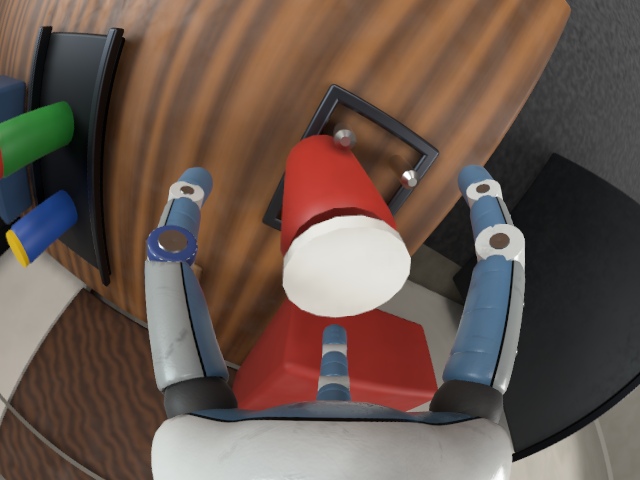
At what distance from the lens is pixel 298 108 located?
0.644 ft

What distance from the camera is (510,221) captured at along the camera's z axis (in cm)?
6.8

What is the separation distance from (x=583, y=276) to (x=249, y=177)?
47.17 inches

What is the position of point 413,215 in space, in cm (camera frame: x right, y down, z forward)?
(10.1, -2.7, 25.0)

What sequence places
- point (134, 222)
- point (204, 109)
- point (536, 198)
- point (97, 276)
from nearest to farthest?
point (204, 109), point (134, 222), point (97, 276), point (536, 198)

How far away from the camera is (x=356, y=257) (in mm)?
104

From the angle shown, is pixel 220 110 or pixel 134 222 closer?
pixel 220 110

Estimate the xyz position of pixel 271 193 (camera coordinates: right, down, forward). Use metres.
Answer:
(-0.050, -0.048, 0.245)

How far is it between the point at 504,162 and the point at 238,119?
1.27 meters

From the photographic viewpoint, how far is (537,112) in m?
0.75

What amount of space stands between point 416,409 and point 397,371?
69.3 cm

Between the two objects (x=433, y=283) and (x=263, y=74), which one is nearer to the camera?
(x=263, y=74)

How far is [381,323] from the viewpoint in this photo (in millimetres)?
306

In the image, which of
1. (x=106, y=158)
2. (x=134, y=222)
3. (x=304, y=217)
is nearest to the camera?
(x=304, y=217)

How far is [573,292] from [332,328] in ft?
3.63

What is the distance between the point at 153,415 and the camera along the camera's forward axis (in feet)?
1.00

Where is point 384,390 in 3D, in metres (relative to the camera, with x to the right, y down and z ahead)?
(0.071, 0.166, 0.227)

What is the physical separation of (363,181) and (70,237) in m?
0.52

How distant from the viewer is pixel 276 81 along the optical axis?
0.598ft

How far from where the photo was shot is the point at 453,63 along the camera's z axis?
158 mm

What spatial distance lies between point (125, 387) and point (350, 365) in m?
0.45

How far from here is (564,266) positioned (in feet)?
2.18

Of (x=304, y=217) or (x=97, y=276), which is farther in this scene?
(x=97, y=276)
